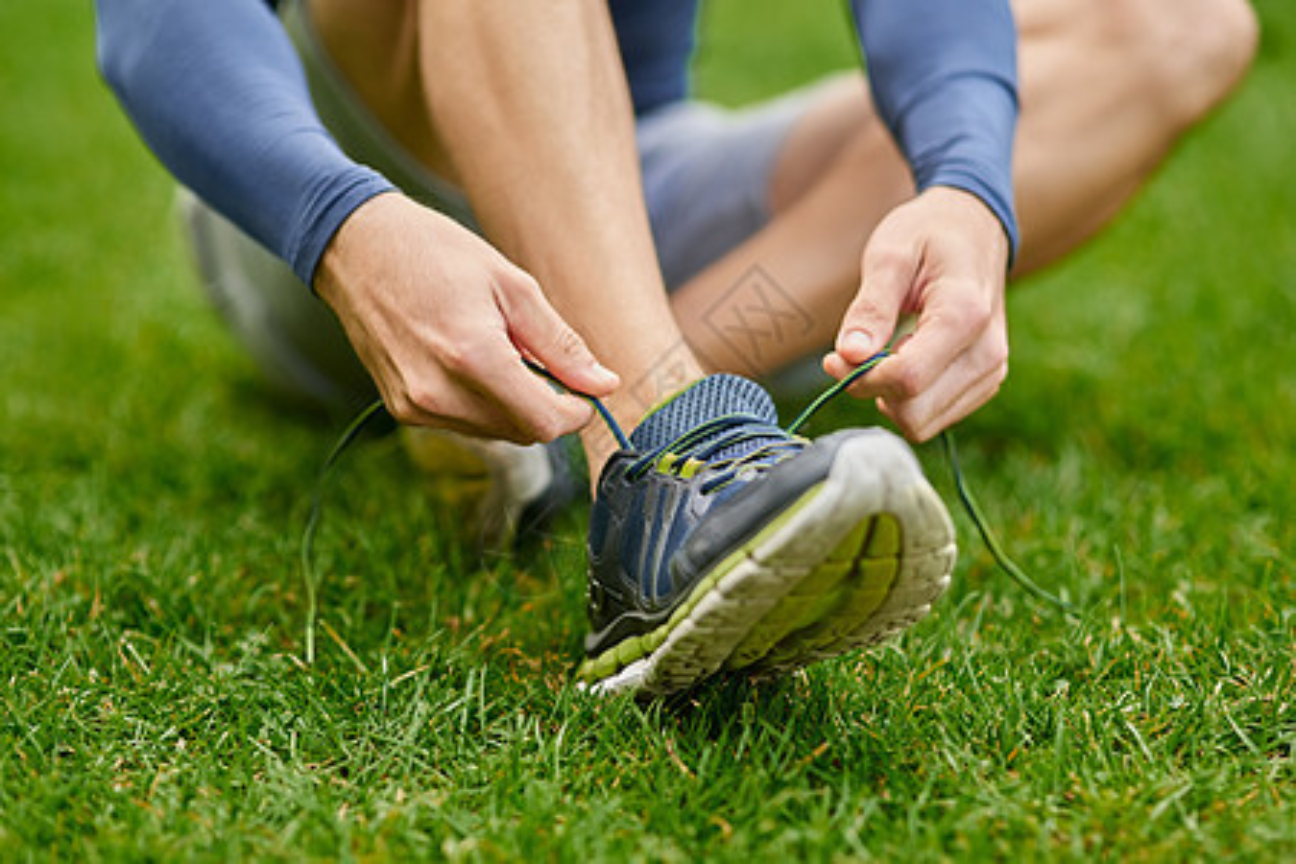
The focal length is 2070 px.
* **range to the gray and navy sneaker at (x=753, y=545):** 0.898 meters
* **the white rubber outsole at (x=799, y=557) to the gray and navy sneaker at (x=753, y=545) dist:** 0.026 meters
* **the white rubber outsole at (x=799, y=557) z distance from camera:** 0.881 meters
